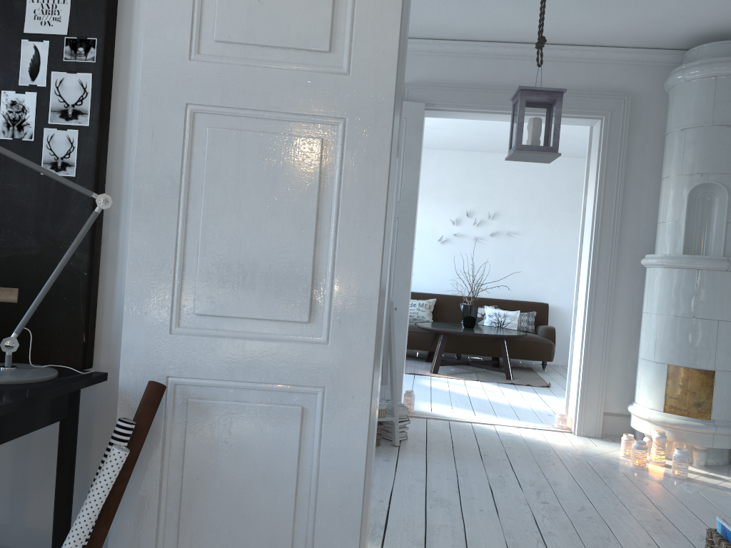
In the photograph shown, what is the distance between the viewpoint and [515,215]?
860cm

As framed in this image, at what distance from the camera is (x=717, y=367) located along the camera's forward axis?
13.0ft

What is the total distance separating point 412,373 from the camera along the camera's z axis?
682 centimetres

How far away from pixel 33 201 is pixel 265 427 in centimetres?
92

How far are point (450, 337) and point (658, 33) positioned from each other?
4.31m

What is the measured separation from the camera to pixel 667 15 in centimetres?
393

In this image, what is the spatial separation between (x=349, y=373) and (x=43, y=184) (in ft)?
3.35

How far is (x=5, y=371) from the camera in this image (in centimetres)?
154

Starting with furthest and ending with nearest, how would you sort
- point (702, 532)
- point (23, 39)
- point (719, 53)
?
point (719, 53), point (702, 532), point (23, 39)

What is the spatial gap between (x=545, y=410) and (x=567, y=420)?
0.67m

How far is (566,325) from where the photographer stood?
8555mm

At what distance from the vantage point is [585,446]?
4.34m

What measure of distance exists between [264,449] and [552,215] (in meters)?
7.54

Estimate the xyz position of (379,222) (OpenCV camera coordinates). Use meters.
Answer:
(0.04, -0.17, 1.69)

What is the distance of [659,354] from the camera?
13.7 ft

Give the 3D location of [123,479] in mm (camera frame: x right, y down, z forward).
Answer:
(-597, 480, 1563)

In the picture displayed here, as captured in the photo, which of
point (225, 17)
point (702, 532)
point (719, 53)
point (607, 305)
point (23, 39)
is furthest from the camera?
point (607, 305)

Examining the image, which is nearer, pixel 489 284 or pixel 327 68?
pixel 327 68

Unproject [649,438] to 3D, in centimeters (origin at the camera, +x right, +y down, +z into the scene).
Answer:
(189, 102, 422)

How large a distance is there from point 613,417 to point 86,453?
3.85 meters

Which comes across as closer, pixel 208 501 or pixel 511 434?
pixel 208 501

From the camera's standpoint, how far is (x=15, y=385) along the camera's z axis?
4.84ft
